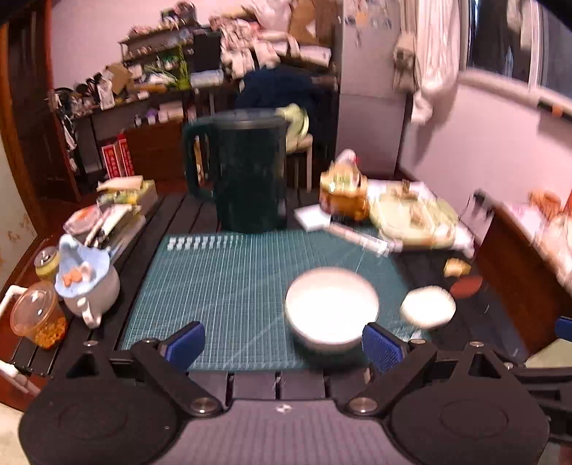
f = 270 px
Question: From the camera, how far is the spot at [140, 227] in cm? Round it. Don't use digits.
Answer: Fifty-six centimetres.

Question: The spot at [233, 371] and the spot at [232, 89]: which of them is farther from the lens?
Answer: The spot at [232, 89].

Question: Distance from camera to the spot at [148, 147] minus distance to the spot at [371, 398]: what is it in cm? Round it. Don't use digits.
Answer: One hundred seventy centimetres.

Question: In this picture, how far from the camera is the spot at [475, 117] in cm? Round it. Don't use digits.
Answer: One hundred eight centimetres.

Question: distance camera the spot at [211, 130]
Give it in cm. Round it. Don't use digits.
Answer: Forty-four centimetres.

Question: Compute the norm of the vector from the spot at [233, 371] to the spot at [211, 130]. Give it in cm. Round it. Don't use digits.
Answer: Thirty-eight centimetres.

